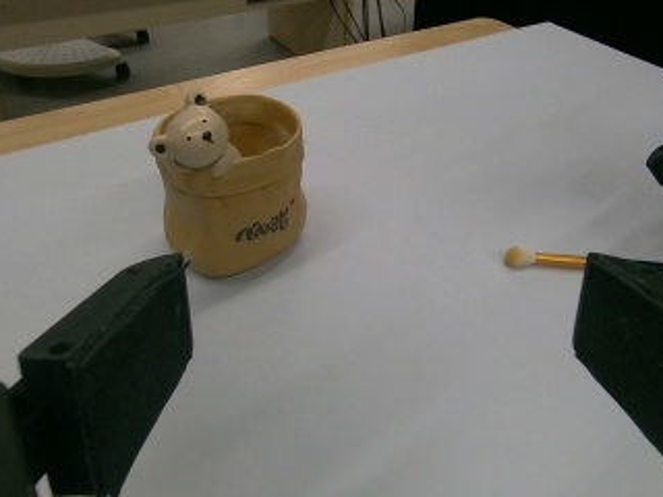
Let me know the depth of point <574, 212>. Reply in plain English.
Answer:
About 319 mm.
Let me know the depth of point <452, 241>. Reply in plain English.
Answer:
The depth is 293 mm.
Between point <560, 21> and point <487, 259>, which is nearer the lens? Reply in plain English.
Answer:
Closer: point <487, 259>
